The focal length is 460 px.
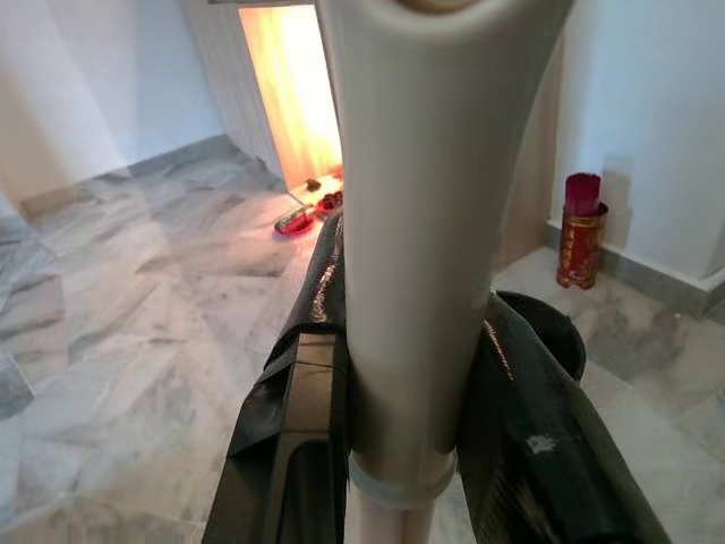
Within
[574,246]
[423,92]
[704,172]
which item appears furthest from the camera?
[574,246]

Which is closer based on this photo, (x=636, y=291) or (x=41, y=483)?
(x=41, y=483)

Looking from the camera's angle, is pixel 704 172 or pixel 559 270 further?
pixel 559 270

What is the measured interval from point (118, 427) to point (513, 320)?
1259mm

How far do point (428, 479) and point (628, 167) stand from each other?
1.21 meters

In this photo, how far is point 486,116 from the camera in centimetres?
6.2

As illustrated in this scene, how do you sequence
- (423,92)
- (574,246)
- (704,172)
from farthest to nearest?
(574,246), (704,172), (423,92)

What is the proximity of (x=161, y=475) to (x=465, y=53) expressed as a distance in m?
1.13

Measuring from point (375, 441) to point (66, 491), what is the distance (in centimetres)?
120.0

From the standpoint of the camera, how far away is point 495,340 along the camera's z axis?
70mm

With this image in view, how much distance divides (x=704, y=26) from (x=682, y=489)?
0.84 meters

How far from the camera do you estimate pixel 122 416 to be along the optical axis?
1136mm

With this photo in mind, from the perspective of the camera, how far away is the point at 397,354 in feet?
0.21

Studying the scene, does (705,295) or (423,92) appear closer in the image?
(423,92)

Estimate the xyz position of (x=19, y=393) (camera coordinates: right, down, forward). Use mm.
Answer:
(-948, 332, 1262)

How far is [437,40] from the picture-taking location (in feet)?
0.19

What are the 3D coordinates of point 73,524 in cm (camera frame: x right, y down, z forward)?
(-58.9, 50.5, 92.9)

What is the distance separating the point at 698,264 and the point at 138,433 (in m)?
1.35

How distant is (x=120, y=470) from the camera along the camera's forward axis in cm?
100.9

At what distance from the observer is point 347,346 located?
0.07 m

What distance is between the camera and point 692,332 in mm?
1069

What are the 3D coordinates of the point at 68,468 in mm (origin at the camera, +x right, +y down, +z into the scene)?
(-668, 440, 1035)

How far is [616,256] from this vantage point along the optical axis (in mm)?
1218
